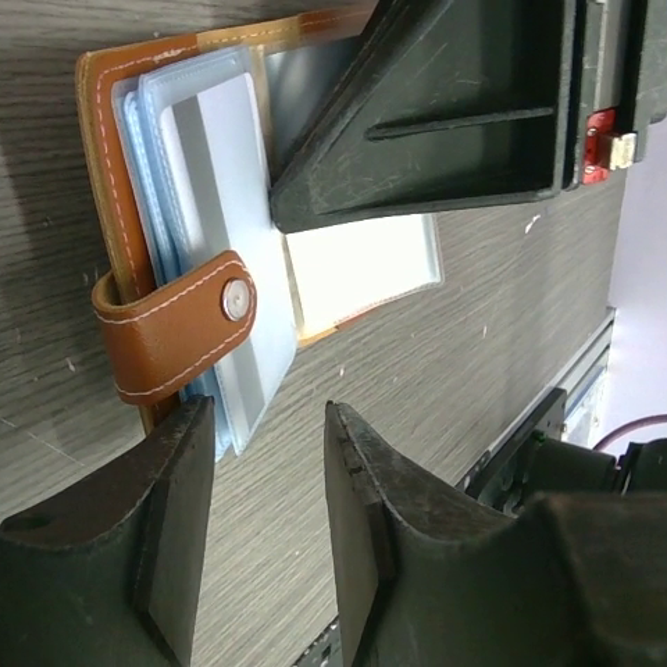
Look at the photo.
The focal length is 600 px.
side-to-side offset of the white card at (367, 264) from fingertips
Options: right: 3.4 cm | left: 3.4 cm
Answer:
right: 3.4 cm
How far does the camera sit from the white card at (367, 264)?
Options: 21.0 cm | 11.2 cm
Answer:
21.0 cm
